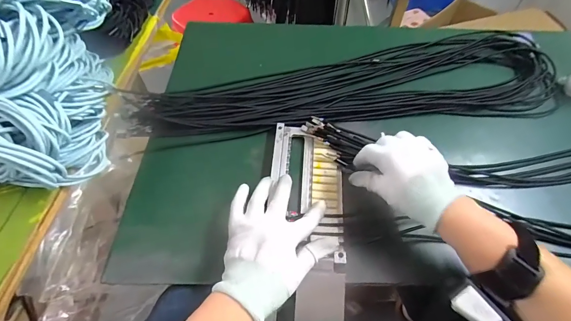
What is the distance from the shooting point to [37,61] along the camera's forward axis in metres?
0.35

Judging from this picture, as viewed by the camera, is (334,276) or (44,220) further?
(44,220)

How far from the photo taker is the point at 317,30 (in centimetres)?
70.0

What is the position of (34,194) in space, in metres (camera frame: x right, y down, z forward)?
(-0.319, 0.044, 0.395)

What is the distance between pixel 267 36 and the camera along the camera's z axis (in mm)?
738

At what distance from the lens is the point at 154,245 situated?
367mm

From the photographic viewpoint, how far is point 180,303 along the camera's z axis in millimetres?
331

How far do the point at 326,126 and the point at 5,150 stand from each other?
0.38 meters

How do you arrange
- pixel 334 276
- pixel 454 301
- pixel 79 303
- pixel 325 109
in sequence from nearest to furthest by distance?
1. pixel 454 301
2. pixel 334 276
3. pixel 325 109
4. pixel 79 303

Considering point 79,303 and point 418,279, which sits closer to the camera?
point 418,279

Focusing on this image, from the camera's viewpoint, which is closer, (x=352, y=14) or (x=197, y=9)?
(x=197, y=9)

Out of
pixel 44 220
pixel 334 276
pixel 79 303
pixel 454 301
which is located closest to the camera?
pixel 454 301

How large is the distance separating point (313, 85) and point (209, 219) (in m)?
0.30

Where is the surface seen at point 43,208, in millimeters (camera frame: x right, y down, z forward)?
(-301, 60, 385)

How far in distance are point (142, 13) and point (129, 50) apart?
92mm

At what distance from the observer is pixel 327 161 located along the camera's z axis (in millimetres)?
423

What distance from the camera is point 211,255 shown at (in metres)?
0.37

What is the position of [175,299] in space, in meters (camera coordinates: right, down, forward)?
(-0.121, 0.153, 0.336)

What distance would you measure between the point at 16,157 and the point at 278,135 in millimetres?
300

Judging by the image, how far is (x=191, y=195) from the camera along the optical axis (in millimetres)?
415

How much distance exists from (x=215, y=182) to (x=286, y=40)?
461 mm

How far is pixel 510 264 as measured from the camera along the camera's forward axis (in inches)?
10.63

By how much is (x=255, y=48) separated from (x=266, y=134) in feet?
1.25
